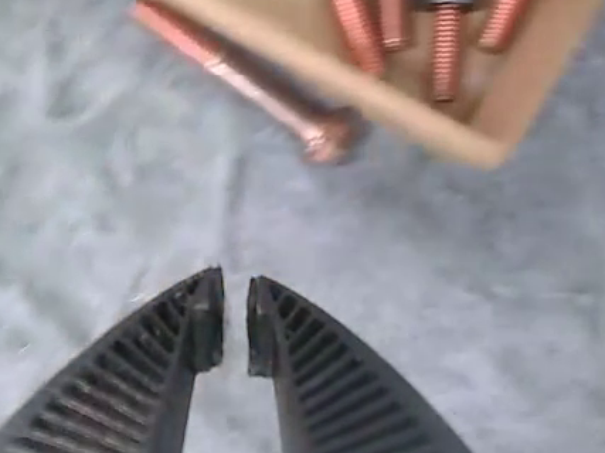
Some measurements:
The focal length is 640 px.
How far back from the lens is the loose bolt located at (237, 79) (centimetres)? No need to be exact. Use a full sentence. The loose bolt located at (237, 79) has a depth from the camera of 19cm.
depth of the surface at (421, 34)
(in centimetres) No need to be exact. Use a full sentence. Measured from the camera, the surface at (421, 34) is 19cm away.
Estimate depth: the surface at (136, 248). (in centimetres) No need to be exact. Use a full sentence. The camera sees the surface at (136, 248) at a depth of 20cm.
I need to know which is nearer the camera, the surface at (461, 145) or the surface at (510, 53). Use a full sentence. Comparing the surface at (461, 145) with the surface at (510, 53), the nearer to the camera is the surface at (461, 145).
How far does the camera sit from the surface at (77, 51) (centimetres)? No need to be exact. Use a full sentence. Along the camera's viewing axis, the surface at (77, 51) is 19cm out.
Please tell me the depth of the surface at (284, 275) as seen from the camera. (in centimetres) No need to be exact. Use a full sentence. The estimated depth of the surface at (284, 275) from the camera is 21cm.
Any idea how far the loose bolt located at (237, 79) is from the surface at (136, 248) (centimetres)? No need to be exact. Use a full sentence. The segment joining the loose bolt located at (237, 79) and the surface at (136, 248) has a length of 6cm.
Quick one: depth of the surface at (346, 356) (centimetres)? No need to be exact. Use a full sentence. The surface at (346, 356) sits 11cm from the camera.
